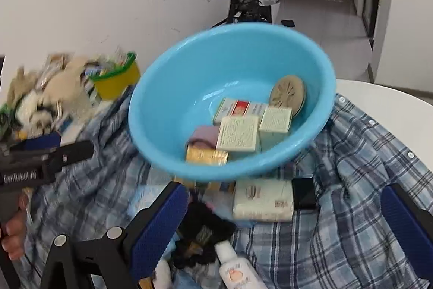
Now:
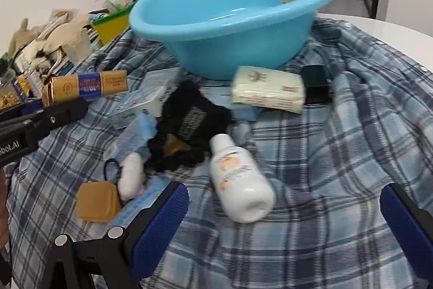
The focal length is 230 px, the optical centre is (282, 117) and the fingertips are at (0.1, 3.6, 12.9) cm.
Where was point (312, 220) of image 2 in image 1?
out of view
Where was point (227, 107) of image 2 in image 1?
[229, 220]
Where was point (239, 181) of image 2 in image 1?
out of view
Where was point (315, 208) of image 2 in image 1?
out of view
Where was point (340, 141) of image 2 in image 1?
[321, 256]
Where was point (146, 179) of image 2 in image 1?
[173, 276]
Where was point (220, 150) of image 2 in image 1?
[227, 259]
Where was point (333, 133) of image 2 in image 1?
[315, 251]
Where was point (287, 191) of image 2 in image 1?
out of view
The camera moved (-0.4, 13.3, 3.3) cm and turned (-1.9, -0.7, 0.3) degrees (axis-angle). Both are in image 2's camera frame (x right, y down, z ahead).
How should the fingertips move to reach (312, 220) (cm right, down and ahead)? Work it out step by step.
Match in image 1: out of view, so can't triangulate
Depth by eye ~ 16.1 cm
Right of the camera ~ 2.3 cm
Down from the camera ~ 7.8 cm
Offset = (right, down, depth) - fingertips = (2.3, 7.8, 16.1) - (0.1, 3.6, 12.9) = (2.2, 4.2, 3.2) cm
Is that point where the fingertips would close? no
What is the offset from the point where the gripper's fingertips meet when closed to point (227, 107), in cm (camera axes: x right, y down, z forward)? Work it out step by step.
Match in image 1: (229, 220)
Lens distortion: too large to triangulate
Depth by eye ~ 23.6 cm
Right of the camera ~ -5.8 cm
Down from the camera ~ -1.1 cm
Offset = (right, down, depth) - fingertips = (-5.8, -1.1, 23.6) - (0.1, 3.6, 12.9) = (-5.9, -4.7, 10.7) cm
Is that point where the fingertips would close? no
